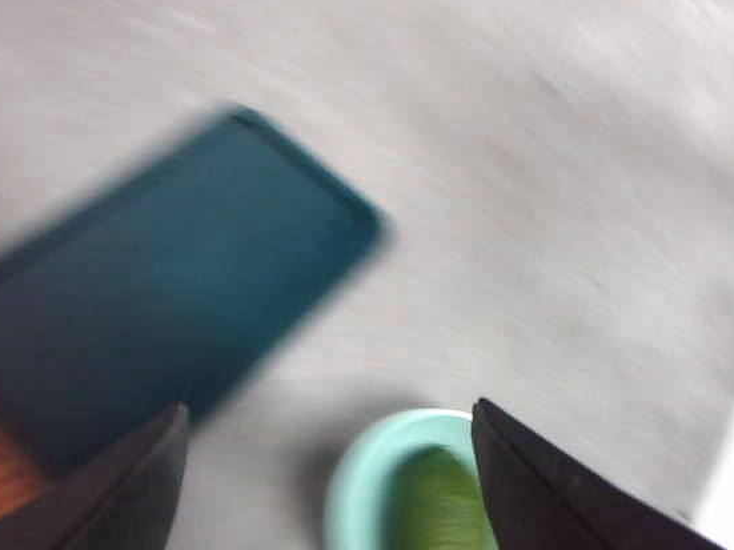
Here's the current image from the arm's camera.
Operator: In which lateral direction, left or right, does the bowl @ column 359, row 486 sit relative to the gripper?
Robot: right
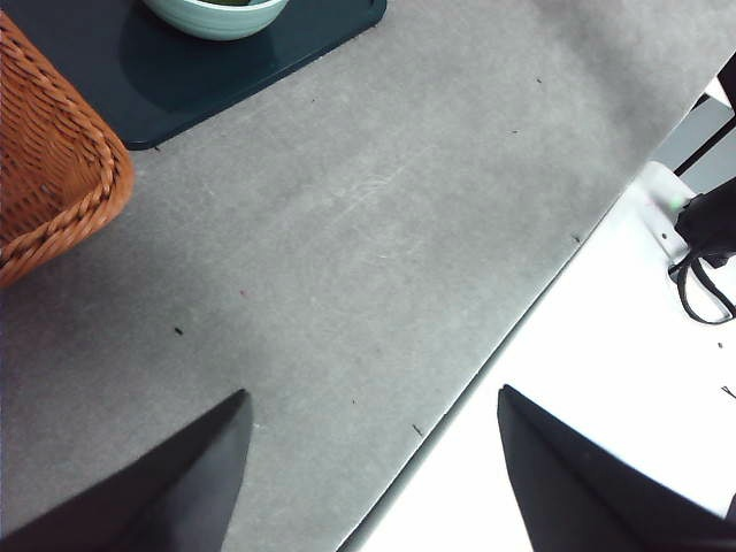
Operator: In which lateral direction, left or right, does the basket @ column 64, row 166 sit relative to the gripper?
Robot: left
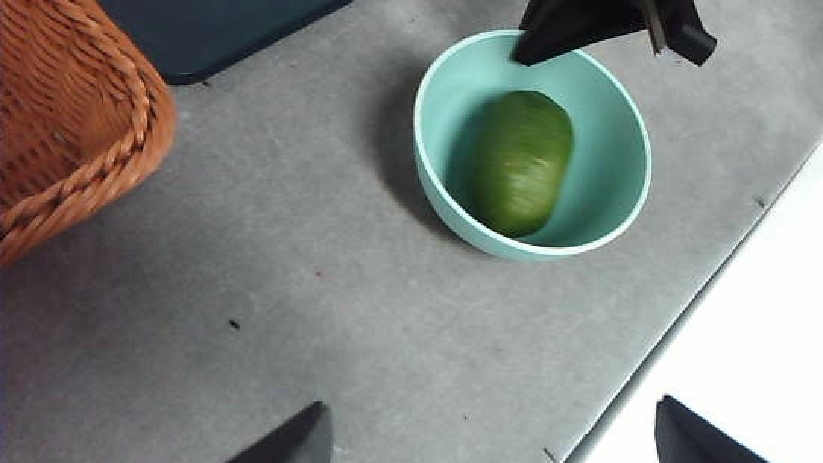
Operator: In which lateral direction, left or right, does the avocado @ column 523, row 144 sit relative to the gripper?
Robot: right
